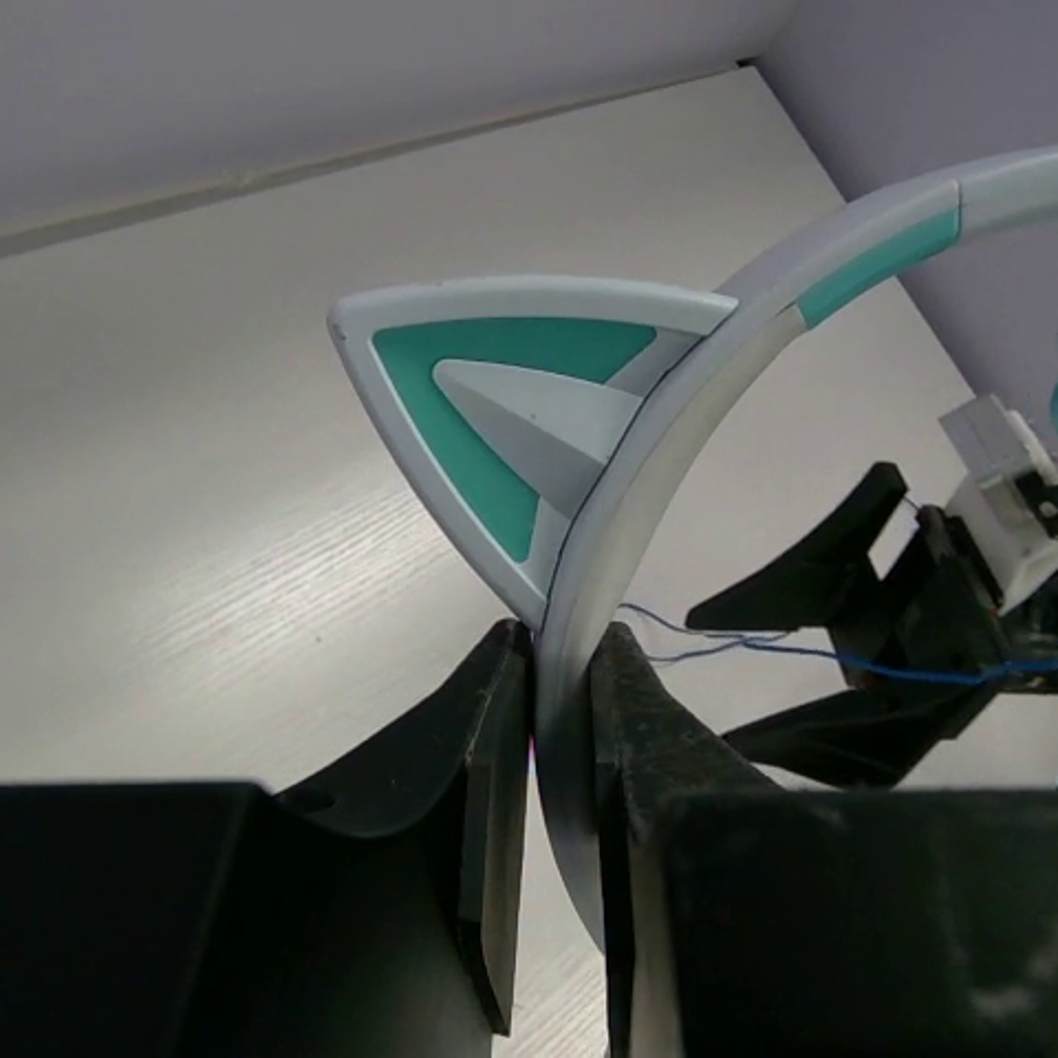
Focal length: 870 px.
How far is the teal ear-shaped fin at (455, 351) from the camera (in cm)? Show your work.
Actual size ≈ 3.7 cm
Endpoints: (364, 295), (611, 449)
Apparent size = √((611 − 364)² + (449 − 295)²) = 291 px
Distance from the camera = focal length × actual size / apparent size = 870 × 3.7 / 291 = 11.1 cm
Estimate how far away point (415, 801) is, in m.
0.073
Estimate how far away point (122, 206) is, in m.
0.531
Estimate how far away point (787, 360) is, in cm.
74.0
